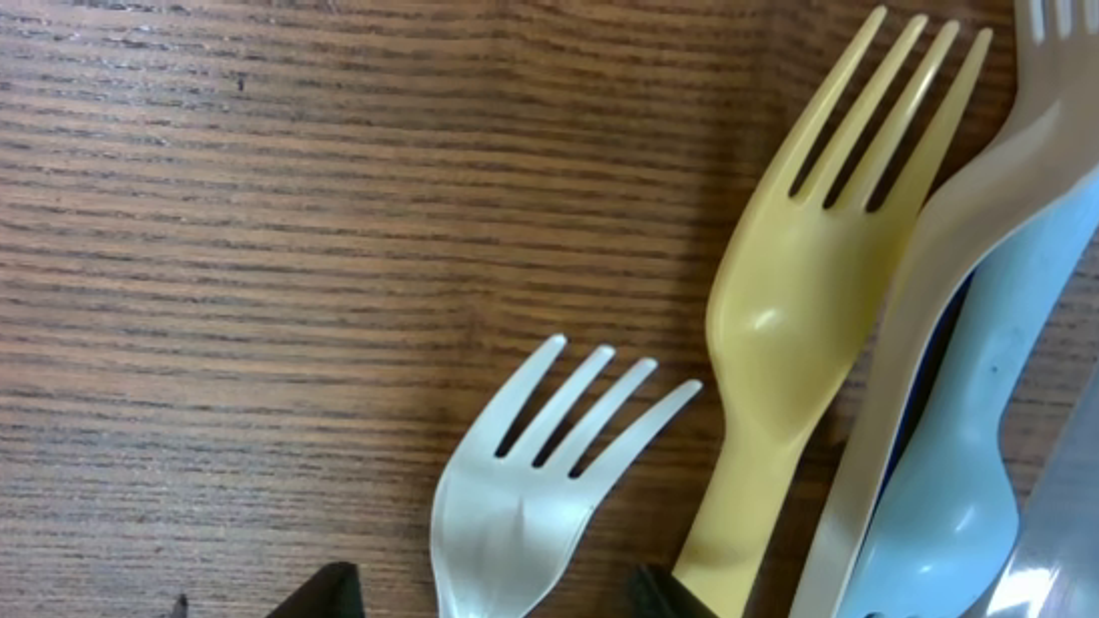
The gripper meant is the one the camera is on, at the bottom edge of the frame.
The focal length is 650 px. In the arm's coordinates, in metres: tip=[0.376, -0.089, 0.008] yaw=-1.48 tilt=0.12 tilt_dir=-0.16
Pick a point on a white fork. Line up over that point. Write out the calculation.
White fork: at (530, 502)
Spot straight below the gripper: (491, 531)
Error right in the image: about 0.007 m
Error up in the image: about 0.005 m
Image right, in the arm's axes = (cos(yaw), sin(yaw)) = (cos(-1.48), sin(-1.48)) = (0.091, -0.996)
Image up, in the arm's axes = (-sin(yaw), cos(yaw)) = (0.996, 0.091)
Move = error right * image right + error up * image up = 0.007 * (0.091, -0.996) + 0.005 * (0.996, 0.091) = (0.006, -0.007) m
New position = tip + move = (0.376, -0.089) + (0.006, -0.007) = (0.382, -0.096) m
Length of the move = sqrt(0.006^2 + (-0.007)^2) = 0.009 m
Already lined up (within 0.02 m)? 0.009 < 0.02, so yes
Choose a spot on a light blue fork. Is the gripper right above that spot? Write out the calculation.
Light blue fork: at (953, 534)
Spot straight below the gripper: (491, 531)
Error right in the image: about 0.077 m
Error up in the image: about 0.001 m
Image right, in the arm's axes = (cos(yaw), sin(yaw)) = (cos(-1.48), sin(-1.48)) = (0.091, -0.996)
Image up, in the arm's axes = (-sin(yaw), cos(yaw)) = (0.996, 0.091)
Move = error right * image right + error up * image up = 0.077 * (0.091, -0.996) + 0.001 * (0.996, 0.091) = (0.008, -0.077) m
New position = tip + move = (0.376, -0.089) + (0.008, -0.077) = (0.384, -0.166) m
Length of the move = sqrt(0.008^2 + (-0.077)^2) = 0.077 m
Lined up (within 0.02 m)? 0.077 >= 0.02, so no
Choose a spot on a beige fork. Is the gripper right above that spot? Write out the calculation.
Beige fork: at (981, 219)
Spot straight below the gripper: (491, 531)
Error right in the image: about 0.066 m
Error up in the image: about 0.053 m
Image right, in the arm's axes = (cos(yaw), sin(yaw)) = (cos(-1.48), sin(-1.48)) = (0.091, -0.996)
Image up, in the arm's axes = (-sin(yaw), cos(yaw)) = (0.996, 0.091)
Move = error right * image right + error up * image up = 0.066 * (0.091, -0.996) + 0.053 * (0.996, 0.091) = (0.059, -0.061) m
New position = tip + move = (0.376, -0.089) + (0.059, -0.061) = (0.435, -0.150) m
Length of the move = sqrt(0.059^2 + (-0.061)^2) = 0.085 m
Lined up (within 0.02 m)? 0.085 >= 0.02, so no
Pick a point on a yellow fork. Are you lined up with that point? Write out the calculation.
Yellow fork: at (801, 322)
Spot straight below the gripper: (491, 531)
Error right in the image: about 0.046 m
Error up in the image: about 0.037 m
Image right, in the arm's axes = (cos(yaw), sin(yaw)) = (cos(-1.48), sin(-1.48)) = (0.091, -0.996)
Image up, in the arm's axes = (-sin(yaw), cos(yaw)) = (0.996, 0.091)
Move = error right * image right + error up * image up = 0.046 * (0.091, -0.996) + 0.037 * (0.996, 0.091) = (0.041, -0.042) m
New position = tip + move = (0.376, -0.089) + (0.041, -0.042) = (0.417, -0.131) m
Length of the move = sqrt(0.041^2 + (-0.042)^2) = 0.059 m
Lined up (within 0.02 m)? 0.059 >= 0.02, so no
